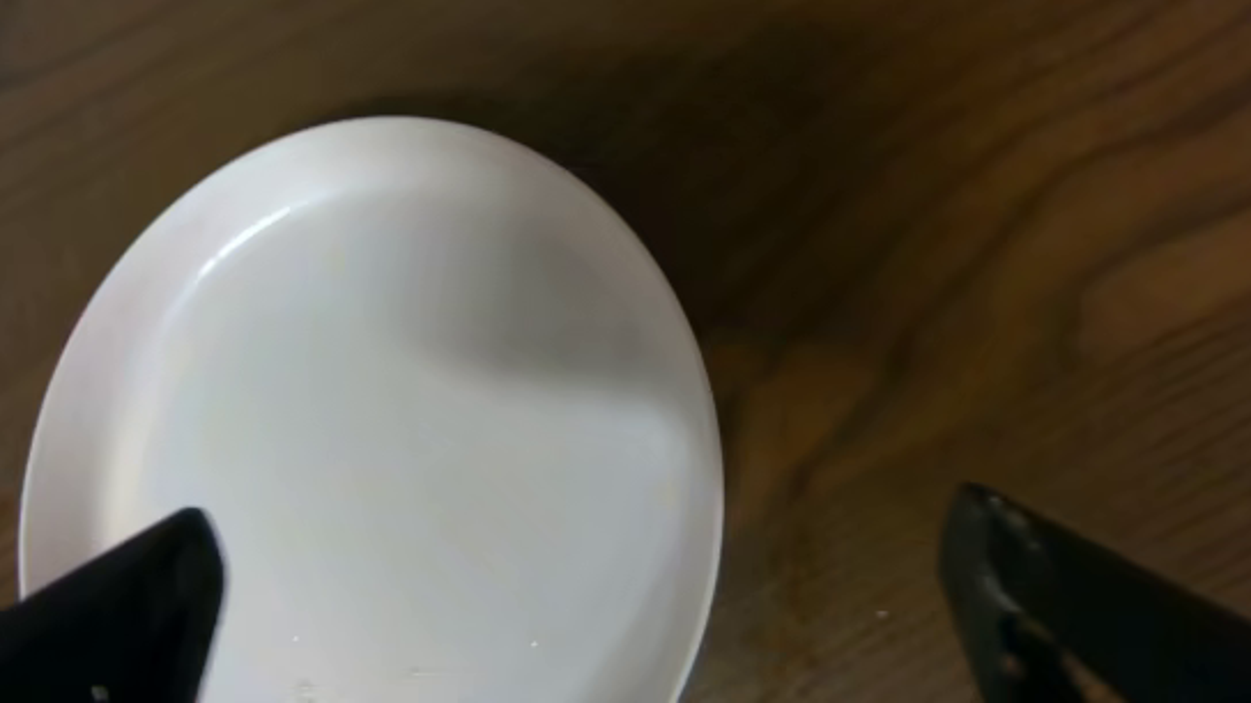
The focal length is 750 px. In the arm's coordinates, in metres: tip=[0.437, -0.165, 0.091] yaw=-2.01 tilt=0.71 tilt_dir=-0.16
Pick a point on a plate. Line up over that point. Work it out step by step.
Plate: pixel (378, 368)
Going straight down, the gripper lands at: (645, 523)
Error right in the picture ~ -0.074 m
Error up in the picture ~ 0.039 m
Picture right, in the arm's axes = (cos(yaw), sin(yaw)) = (cos(-2.01), sin(-2.01)) = (-0.425, -0.905)
Picture up, in the arm's axes = (-sin(yaw), cos(yaw)) = (0.905, -0.425)
Move = error right * picture right + error up * picture up = -0.074 * (-0.425, -0.905) + 0.039 * (0.905, -0.425) = (0.067, 0.050) m
New position = tip + move = (0.437, -0.165) + (0.067, 0.050) = (0.504, -0.115) m
Length of the move = sqrt(0.067**2 + 0.050**2) = 0.084 m
Lined up to begin with (within 0.02 m)? 0.084 >= 0.02, so no
